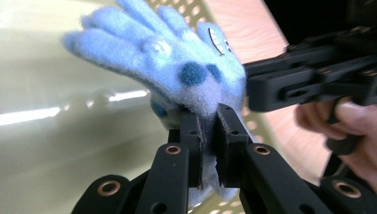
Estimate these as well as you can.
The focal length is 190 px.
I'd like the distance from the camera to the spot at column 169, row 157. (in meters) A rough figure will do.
approx. 0.06 m
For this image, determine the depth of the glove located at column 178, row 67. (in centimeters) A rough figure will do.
approx. 9 cm
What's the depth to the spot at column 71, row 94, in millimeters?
approx. 165 mm
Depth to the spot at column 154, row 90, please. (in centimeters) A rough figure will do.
approx. 9 cm
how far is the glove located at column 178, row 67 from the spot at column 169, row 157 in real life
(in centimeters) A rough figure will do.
approx. 4 cm
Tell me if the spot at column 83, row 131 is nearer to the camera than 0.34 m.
yep
